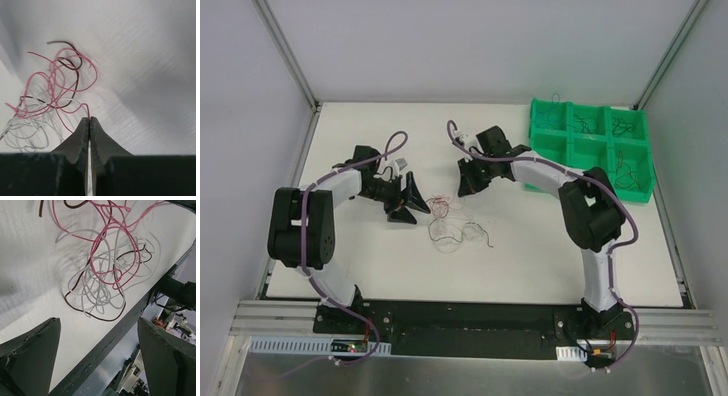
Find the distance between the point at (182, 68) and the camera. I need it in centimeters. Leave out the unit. 15.7
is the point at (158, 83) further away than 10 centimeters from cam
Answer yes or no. Yes
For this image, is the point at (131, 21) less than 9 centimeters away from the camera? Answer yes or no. No
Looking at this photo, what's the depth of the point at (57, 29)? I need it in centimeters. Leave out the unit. 20.1
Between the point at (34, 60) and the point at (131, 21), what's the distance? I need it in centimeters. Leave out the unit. 12.8
